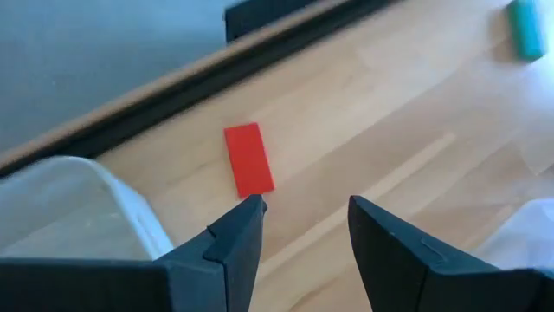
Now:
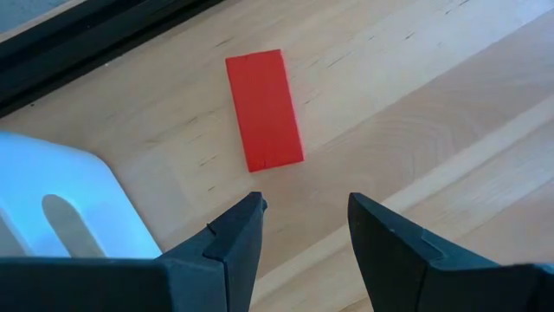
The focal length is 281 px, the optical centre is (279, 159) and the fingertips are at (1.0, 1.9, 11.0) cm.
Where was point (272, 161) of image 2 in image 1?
[254, 190]
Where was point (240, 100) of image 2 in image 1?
[232, 153]
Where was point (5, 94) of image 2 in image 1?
[91, 149]
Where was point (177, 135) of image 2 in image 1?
[192, 177]
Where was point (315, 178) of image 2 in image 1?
[283, 201]
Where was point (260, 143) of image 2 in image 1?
[246, 179]
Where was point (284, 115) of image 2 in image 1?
[260, 161]
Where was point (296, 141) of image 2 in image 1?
[269, 177]
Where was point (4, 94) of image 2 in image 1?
[90, 149]
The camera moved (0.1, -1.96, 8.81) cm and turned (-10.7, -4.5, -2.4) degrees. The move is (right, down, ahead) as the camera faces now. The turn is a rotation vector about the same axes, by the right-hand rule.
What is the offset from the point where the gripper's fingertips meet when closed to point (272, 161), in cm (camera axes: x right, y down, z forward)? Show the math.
Match in image 1: (254, 190)
Lens distortion: small
Corrected for the turn = (254, 190) rotated by (10.7, 4.5, 2.4) degrees = (276, 137)
Disparity in y = 137 - 161 = -24 px
Pixels from centre = 137 - 159 = -22 px
Depth = (focal length * move down - pixels from centre * move ahead) / disparity = (281 * (-1.96) - (-22) * 8.81) / (-24) = (-550.76 - (-193.82)) / (-24) = -356.94 / (-24) = 14.9 cm
Right of the camera = (x - centre x) * depth / focal length = (272 - 279) * 14.9 / 281 = -0.4 cm
Down from the camera = (y - centre y) * depth / focal length = (161 - 159) * 14.9 / 281 = 0.1 cm
From the fingertips = (right, down, depth) - fingertips = (-0.4, 0.1, 14.9) - (1.0, 1.9, 11.0) = (-1.4, -1.8, 3.9) cm
Between the fingers? no
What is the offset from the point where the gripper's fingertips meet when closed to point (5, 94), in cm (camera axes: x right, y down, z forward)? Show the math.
Match in image 1: (91, 149)
Lens distortion: small
Corrected for the turn = (91, 149) rotated by (10.7, 4.5, 2.4) degrees = (119, 90)
Disparity in x = 119 - 5 = 114 px
Pixels from centre = 119 - 279 = -160 px
Depth = (focal length * move right - pixels from centre * move ahead) / disparity = (281 * 0.1 - (-160) * 8.81) / 114 = (28.1 - (-1409.6)) / 114 = 1437.7 / 114 = 12.6 cm
Right of the camera = (x - centre x) * depth / focal length = (5 - 279) * 12.6 / 281 = -12.3 cm
Down from the camera = (y - centre y) * depth / focal length = (94 - 159) * 12.6 / 281 = -2.9 cm
From the fingertips = (right, down, depth) - fingertips = (-12.3, -2.9, 12.6) - (1.0, 1.9, 11.0) = (-13.3, -4.8, 1.6) cm
Between the fingers? no
